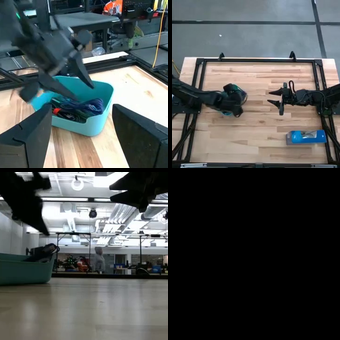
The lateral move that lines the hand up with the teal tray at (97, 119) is 47 mm to the right.
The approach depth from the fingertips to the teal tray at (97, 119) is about 176 mm.
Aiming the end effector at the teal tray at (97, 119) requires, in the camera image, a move down.
